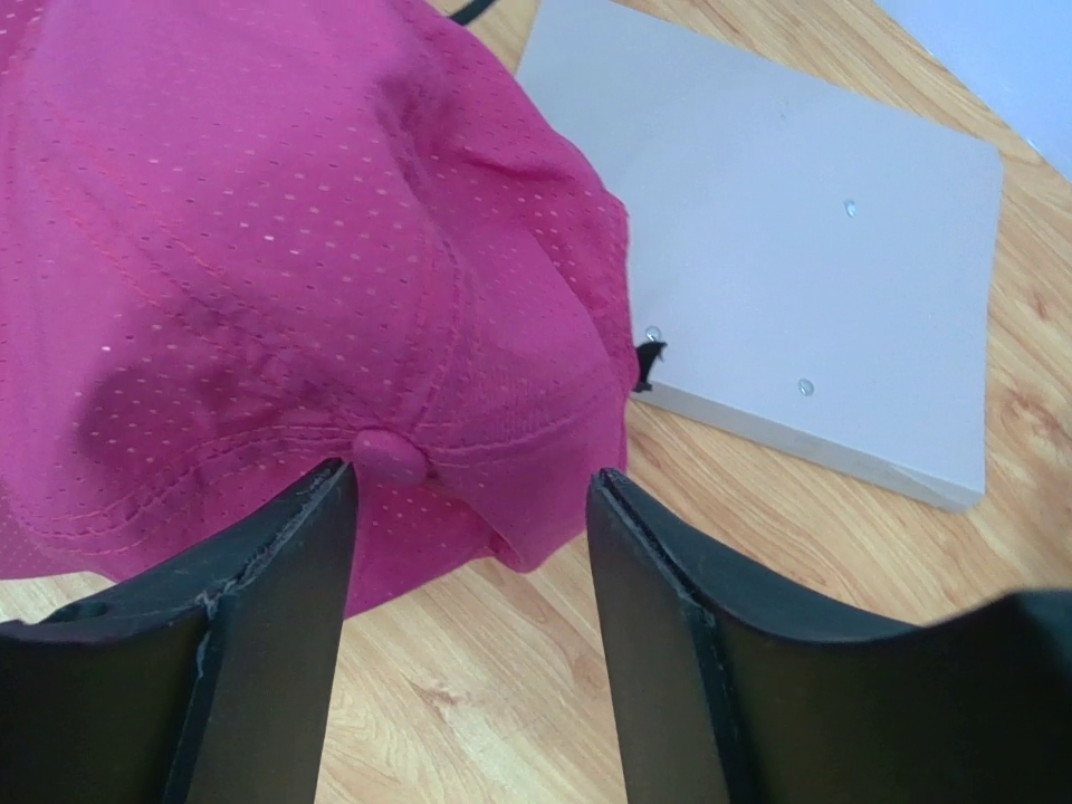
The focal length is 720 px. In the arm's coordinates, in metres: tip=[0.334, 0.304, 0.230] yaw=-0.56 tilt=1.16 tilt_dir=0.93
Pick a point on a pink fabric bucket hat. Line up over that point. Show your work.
Pink fabric bucket hat: at (198, 247)
Going straight down, the gripper lands at: (407, 548)
Error right in the image: about -0.050 m
Error up in the image: about 0.033 m
Image right, in the arm's axes = (cos(yaw), sin(yaw)) = (cos(-0.56), sin(-0.56)) = (0.847, -0.531)
Image up, in the arm's axes = (-sin(yaw), cos(yaw)) = (0.531, 0.847)
Move = error right * image right + error up * image up = -0.050 * (0.847, -0.531) + 0.033 * (0.531, 0.847) = (-0.025, 0.055) m
Target = tip + move = (0.334, 0.304) + (-0.025, 0.055) = (0.309, 0.359) m
Distance to move = sqrt((-0.025)^2 + 0.055^2) = 0.060 m
Lined up already (within 0.02 m)? 0.060 >= 0.02, so no
